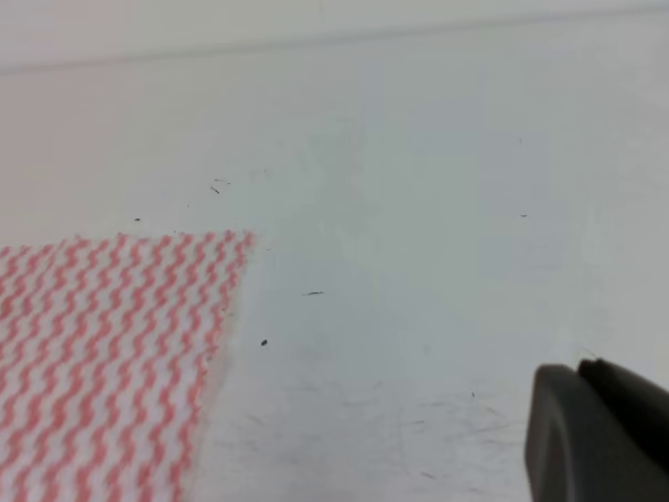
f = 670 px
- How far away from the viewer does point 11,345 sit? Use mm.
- 363 millimetres
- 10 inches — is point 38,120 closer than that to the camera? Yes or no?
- No
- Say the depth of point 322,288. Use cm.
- 37.3 centimetres
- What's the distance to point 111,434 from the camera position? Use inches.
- 12.0 inches
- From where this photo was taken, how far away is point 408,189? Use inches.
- 17.4 inches
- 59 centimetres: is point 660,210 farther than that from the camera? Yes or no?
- No
